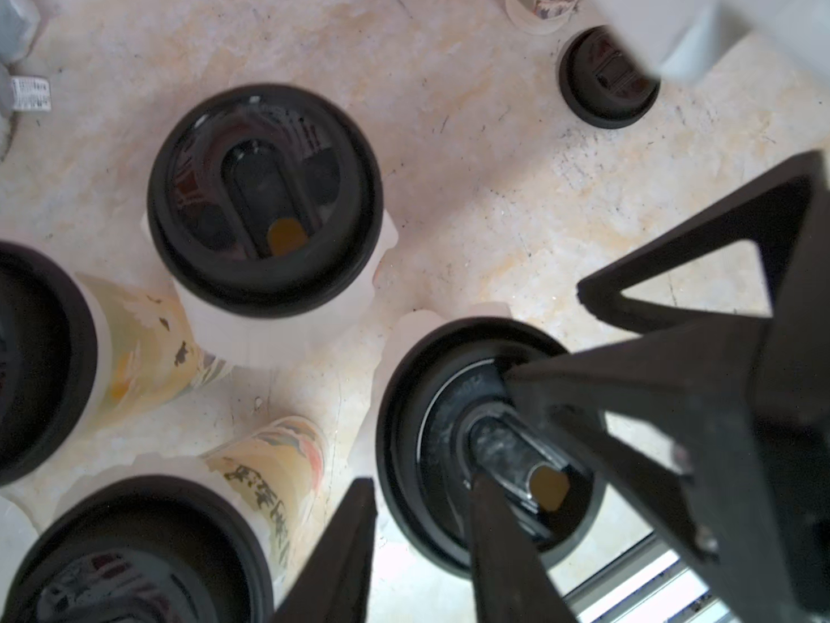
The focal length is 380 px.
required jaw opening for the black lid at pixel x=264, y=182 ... 3.3 inches
